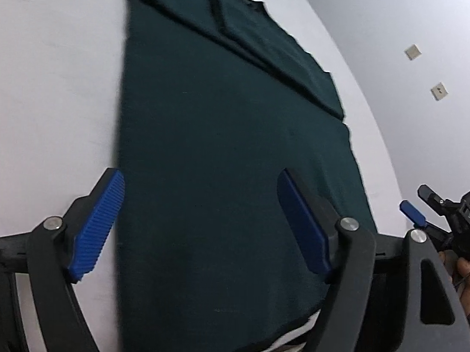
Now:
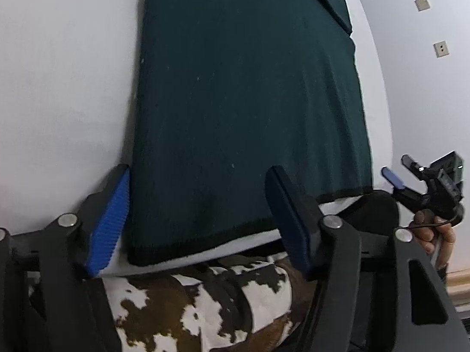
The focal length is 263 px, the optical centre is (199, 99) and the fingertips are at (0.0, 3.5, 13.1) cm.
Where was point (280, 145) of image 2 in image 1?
[271, 271]
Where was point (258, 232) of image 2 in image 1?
out of view
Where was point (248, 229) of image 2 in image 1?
[237, 350]
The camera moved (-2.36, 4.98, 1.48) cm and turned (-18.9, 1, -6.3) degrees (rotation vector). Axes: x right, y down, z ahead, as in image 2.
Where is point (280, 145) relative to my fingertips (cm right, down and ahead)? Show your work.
Same point in image 1: (271, 271)
Lens distortion: too large to triangulate
Depth by eye ≈ 20.7 cm
Right of the camera ≈ 6.7 cm
Down from the camera ≈ 3.8 cm
From the fingertips = (right, down, depth) - fingertips = (6.7, 3.8, 20.7) - (0.0, 3.5, 13.1) = (6.7, 0.3, 7.6) cm
Between the fingers? no
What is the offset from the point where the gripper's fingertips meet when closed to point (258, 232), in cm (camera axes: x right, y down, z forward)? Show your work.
Same point in image 1: out of view, so can't triangulate
Depth by eye ≈ 16.7 cm
Right of the camera ≈ 4.2 cm
Down from the camera ≈ 9.5 cm
From the fingertips = (right, down, depth) - fingertips = (4.2, 9.5, 16.7) - (0.0, 3.5, 13.1) = (4.2, 6.0, 3.6) cm
Between the fingers? no
